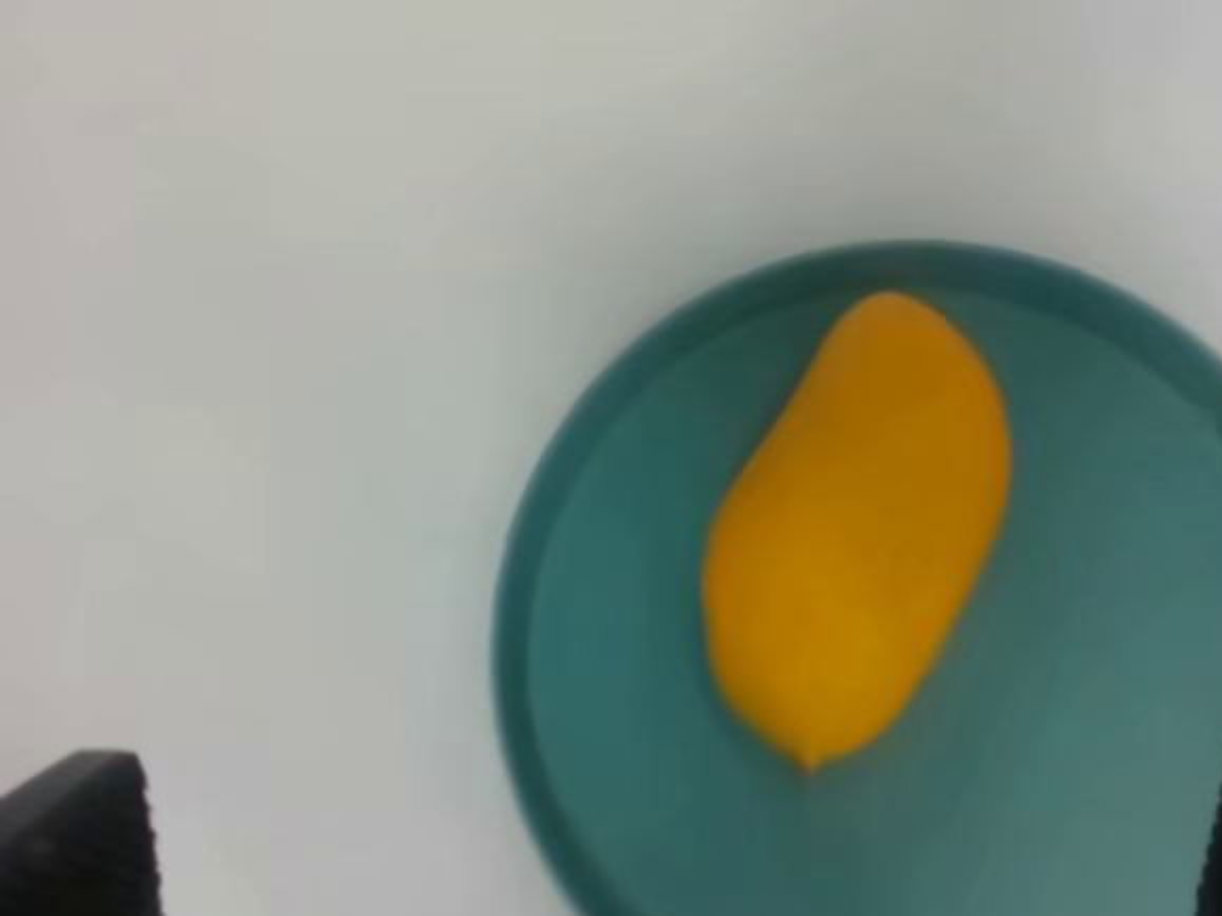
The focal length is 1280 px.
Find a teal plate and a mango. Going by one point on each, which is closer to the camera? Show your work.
Teal plate: at (1140, 509), depth: about 35.2 cm
Mango: at (855, 530), depth: about 29.3 cm
Compare the depths: 29.3 < 35.2
Closer: mango
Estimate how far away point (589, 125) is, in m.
0.389
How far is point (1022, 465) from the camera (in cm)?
35.5
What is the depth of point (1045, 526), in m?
0.351
